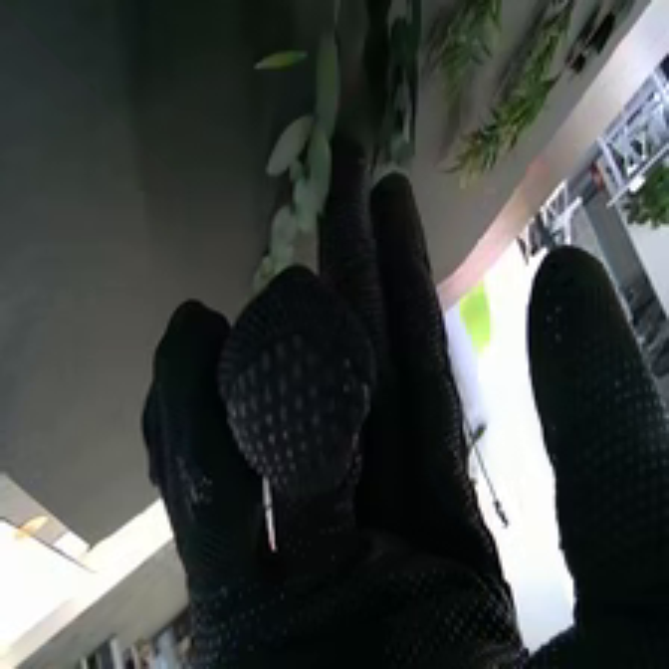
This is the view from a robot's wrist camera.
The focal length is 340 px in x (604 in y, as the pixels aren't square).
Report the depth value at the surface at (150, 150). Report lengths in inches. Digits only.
3.9

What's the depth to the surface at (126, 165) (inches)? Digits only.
3.9

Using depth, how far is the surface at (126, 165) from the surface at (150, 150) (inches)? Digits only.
0.3

